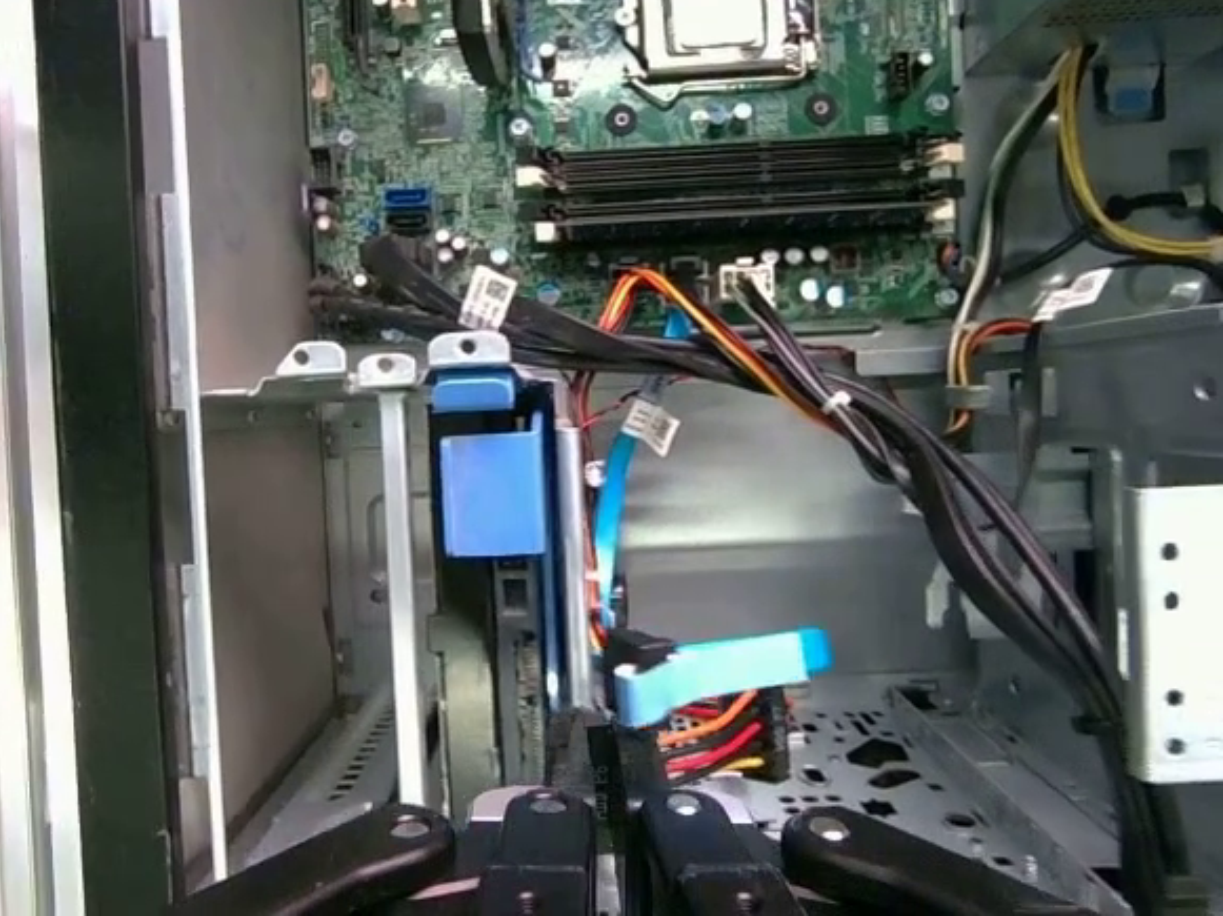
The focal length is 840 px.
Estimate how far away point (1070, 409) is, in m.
0.245
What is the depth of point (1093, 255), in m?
0.316
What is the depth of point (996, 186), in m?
0.306
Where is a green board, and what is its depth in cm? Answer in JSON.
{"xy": [415, 121], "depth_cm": 31.7}
